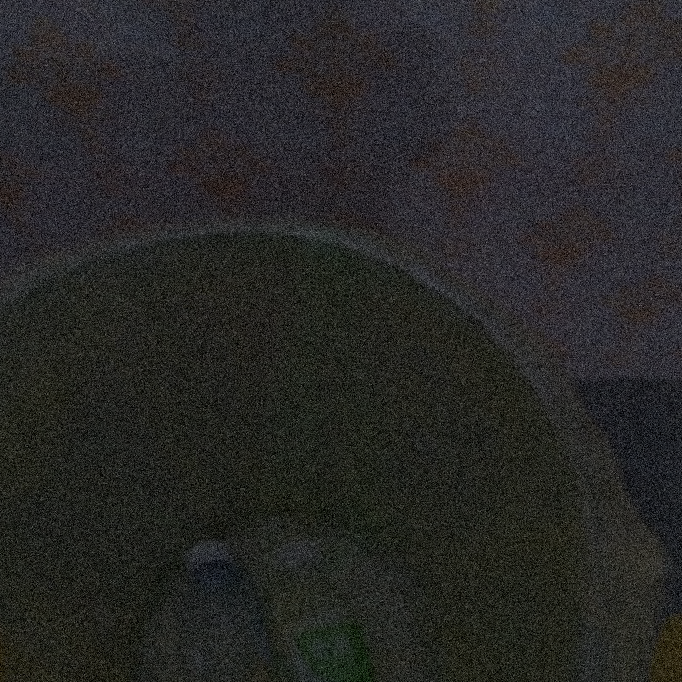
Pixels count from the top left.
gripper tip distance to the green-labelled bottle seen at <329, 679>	32.5 cm
